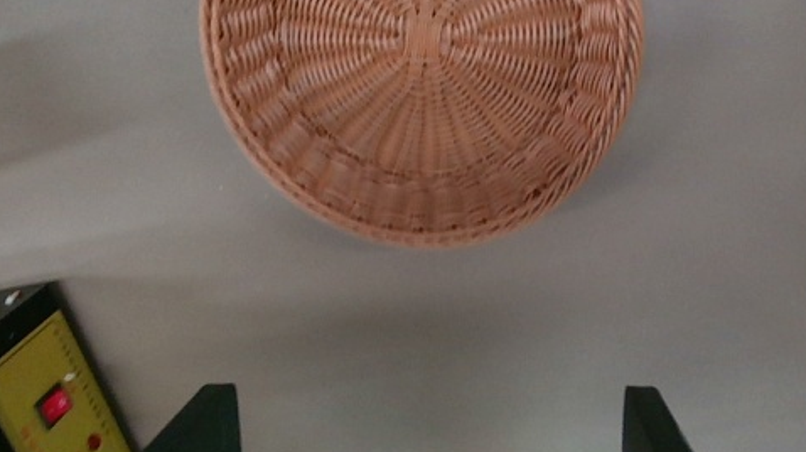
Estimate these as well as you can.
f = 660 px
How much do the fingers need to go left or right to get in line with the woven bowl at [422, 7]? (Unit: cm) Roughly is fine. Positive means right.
-3
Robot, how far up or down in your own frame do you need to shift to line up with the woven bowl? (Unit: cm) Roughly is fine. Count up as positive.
+13
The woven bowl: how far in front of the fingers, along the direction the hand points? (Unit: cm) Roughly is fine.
32
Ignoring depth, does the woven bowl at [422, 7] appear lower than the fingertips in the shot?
no
